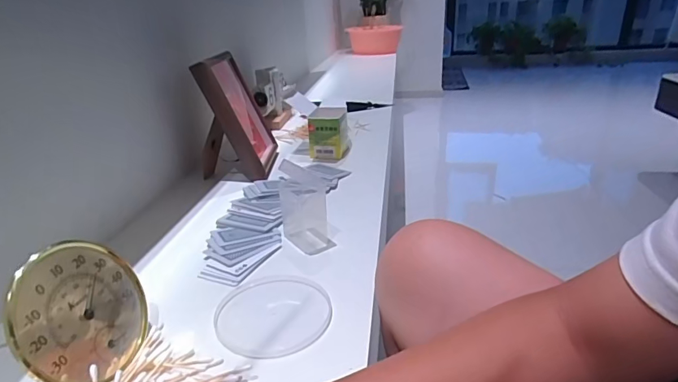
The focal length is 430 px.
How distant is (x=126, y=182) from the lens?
1.286 meters

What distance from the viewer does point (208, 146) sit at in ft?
2.569

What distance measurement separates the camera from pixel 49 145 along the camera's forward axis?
1186 mm

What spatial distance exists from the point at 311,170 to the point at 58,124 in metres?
0.814

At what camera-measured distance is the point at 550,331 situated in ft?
0.871

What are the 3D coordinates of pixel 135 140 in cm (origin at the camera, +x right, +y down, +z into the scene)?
(-56.9, -14.0, 119.3)

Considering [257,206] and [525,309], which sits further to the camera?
[257,206]

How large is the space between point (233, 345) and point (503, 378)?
24.3 cm

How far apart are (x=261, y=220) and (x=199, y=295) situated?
0.159 m

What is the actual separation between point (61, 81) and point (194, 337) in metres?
0.953

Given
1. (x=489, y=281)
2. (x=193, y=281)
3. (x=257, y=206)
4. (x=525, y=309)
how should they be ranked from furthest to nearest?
(x=257, y=206), (x=193, y=281), (x=489, y=281), (x=525, y=309)

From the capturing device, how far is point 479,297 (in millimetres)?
360

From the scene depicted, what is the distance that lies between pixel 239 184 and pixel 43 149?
0.797m

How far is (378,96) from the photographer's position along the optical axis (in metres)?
2.509

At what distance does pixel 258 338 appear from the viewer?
0.404 m

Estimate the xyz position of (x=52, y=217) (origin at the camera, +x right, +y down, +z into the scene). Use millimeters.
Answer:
(-876, 82, 1304)

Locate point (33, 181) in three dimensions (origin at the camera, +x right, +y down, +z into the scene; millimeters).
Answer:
(-884, -29, 1235)

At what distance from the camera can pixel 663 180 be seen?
156.3cm

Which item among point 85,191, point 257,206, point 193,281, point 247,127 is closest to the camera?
point 193,281

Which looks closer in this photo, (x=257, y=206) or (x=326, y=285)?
(x=326, y=285)

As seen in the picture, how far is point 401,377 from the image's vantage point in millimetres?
269

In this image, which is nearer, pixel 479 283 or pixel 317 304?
pixel 479 283

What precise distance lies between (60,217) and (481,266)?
1.357m
